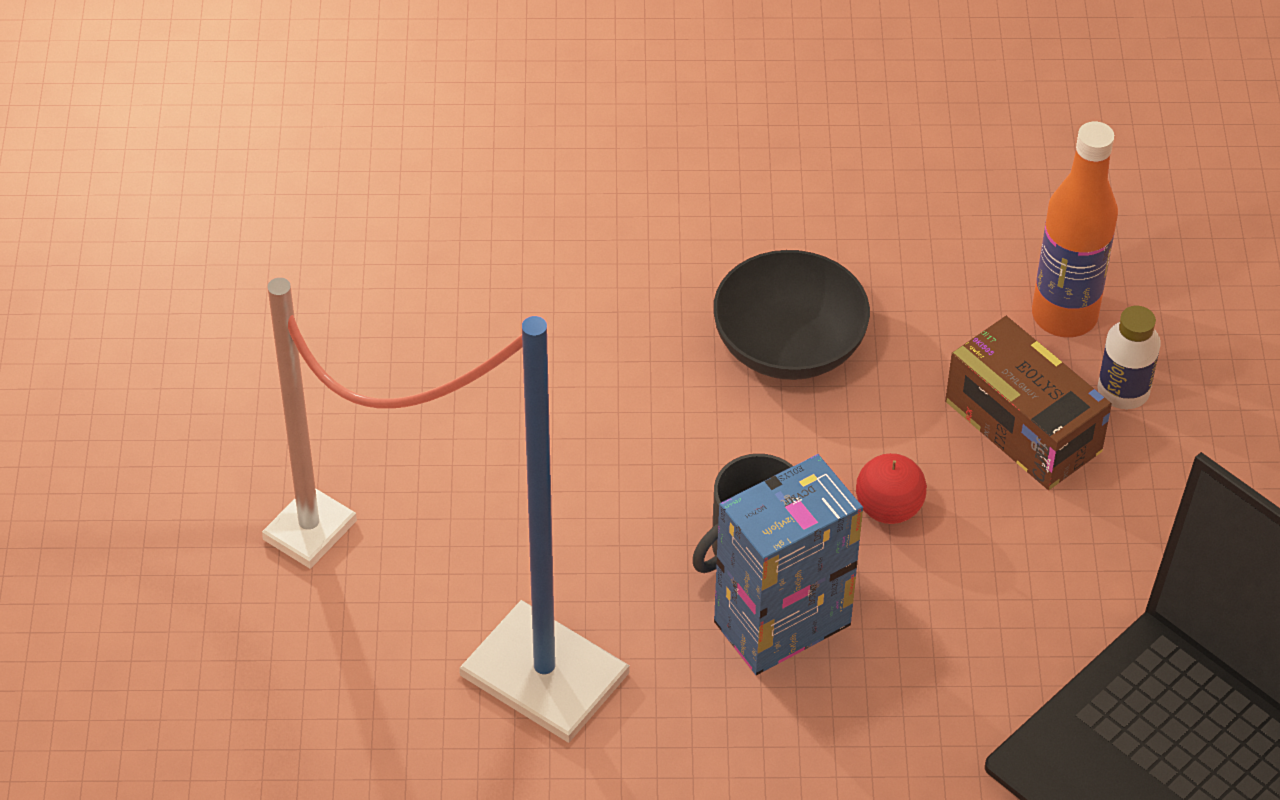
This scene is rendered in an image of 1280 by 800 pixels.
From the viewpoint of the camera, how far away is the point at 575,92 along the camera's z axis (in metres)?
2.982

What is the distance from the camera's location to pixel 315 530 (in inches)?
103.95

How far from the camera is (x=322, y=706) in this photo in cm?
254.9

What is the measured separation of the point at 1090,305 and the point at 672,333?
14.59 inches

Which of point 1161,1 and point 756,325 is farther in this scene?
point 1161,1

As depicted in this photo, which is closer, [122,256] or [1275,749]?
[1275,749]

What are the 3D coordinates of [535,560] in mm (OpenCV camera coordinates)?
(-81, 124, 2429)

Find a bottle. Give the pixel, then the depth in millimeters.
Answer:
[1130,359], 2695 millimeters

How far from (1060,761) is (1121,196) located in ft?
2.068

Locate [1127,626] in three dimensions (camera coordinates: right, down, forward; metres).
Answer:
(0.405, 0.188, 2.604)

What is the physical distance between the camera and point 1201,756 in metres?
2.510

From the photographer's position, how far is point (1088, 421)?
2.654 metres

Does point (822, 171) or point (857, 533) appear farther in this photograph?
point (822, 171)

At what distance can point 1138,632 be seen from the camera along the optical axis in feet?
8.482

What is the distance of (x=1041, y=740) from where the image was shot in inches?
99.19

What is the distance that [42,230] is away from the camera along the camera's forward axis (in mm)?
2868

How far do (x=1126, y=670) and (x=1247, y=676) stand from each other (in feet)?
0.318

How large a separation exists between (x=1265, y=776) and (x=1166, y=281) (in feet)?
1.743
